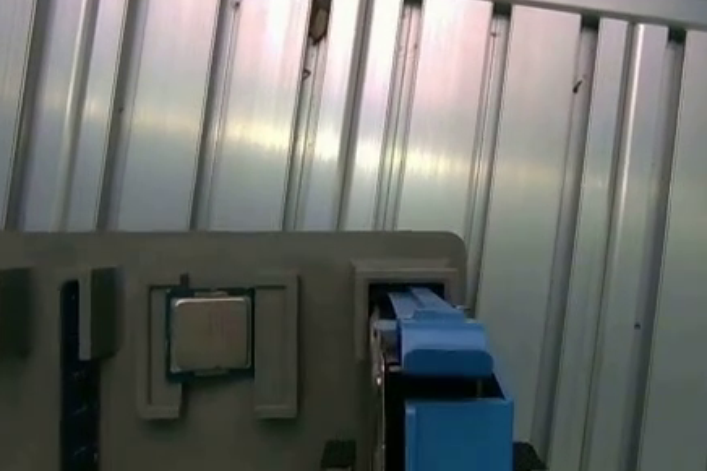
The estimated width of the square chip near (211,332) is 3.2 cm.
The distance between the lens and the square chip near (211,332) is 26.2 cm.
